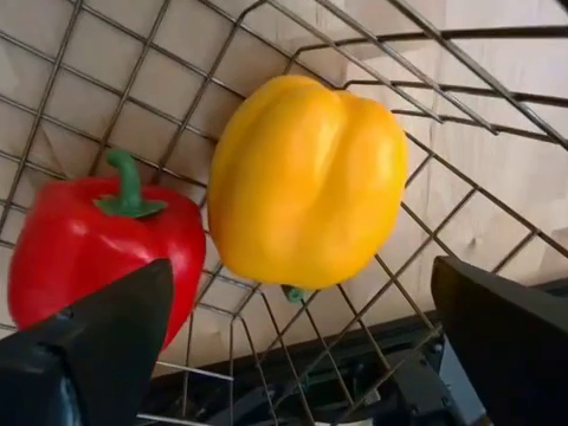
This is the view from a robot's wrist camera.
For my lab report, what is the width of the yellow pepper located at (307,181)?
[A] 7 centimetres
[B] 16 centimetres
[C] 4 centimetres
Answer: [A] 7 centimetres
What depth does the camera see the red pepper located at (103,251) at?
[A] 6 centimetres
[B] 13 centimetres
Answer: [B] 13 centimetres
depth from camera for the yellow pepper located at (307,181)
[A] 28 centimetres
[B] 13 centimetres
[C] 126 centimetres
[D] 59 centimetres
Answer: [B] 13 centimetres
